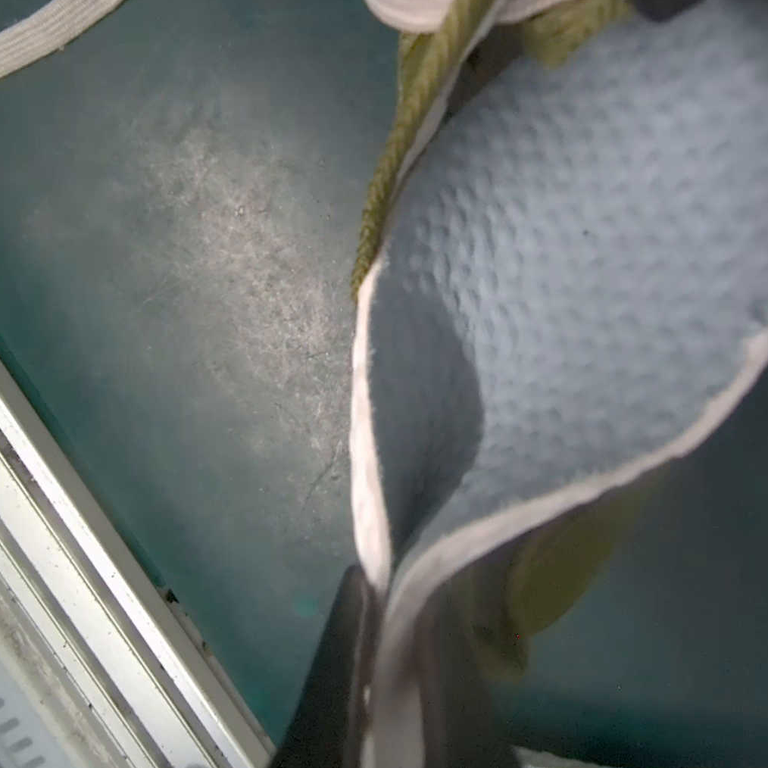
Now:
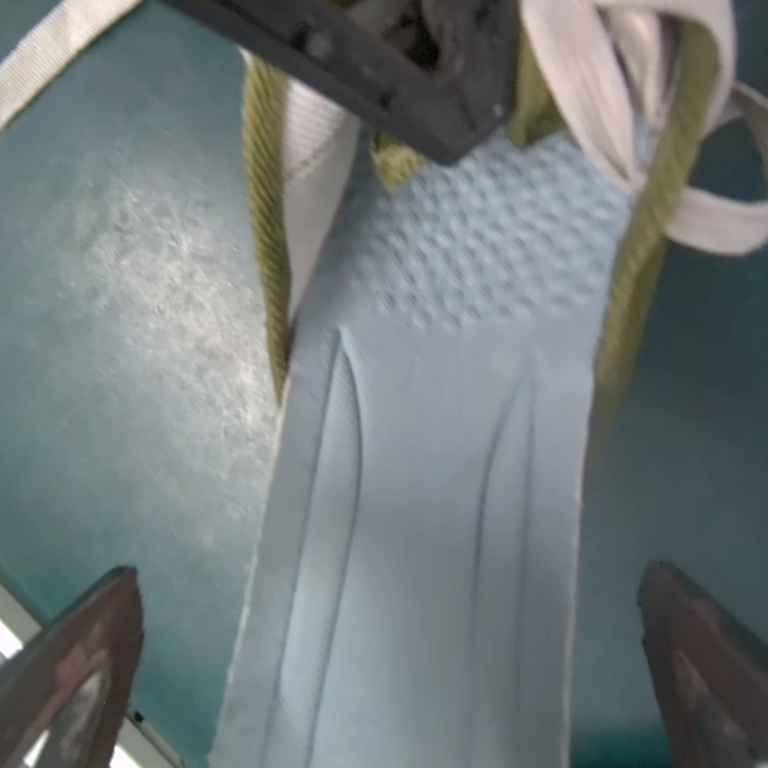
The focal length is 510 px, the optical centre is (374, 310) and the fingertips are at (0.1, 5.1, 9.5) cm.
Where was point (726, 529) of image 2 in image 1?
out of view
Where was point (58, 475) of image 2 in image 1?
[126, 358]
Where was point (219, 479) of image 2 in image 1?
[275, 389]
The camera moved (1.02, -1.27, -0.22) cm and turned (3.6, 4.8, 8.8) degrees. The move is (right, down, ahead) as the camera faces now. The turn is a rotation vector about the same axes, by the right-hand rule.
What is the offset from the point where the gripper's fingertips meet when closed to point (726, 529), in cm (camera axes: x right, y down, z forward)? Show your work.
Same point in image 1: out of view, so can't triangulate
Depth by eye: about 18.2 cm
Right of the camera: about 12.6 cm
Down from the camera: about 7.3 cm
From the fingertips = (right, down, depth) - fingertips = (12.6, 7.3, 18.2) - (0.1, 5.1, 9.5) = (12.5, 2.2, 8.7) cm
Would the fingertips close on that exact spot? no
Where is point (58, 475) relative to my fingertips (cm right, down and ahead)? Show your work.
Same point in image 1: (126, 358)
Lens distortion: small, but non-square pixels can throw off triangulation
Depth by eye: about 20.3 cm
Right of the camera: about -12.6 cm
Down from the camera: about 6.1 cm
From the fingertips = (right, down, depth) - fingertips = (-12.6, 6.1, 20.3) - (0.1, 5.1, 9.5) = (-12.7, 1.0, 10.8) cm
Would the fingertips close on that exact spot? no
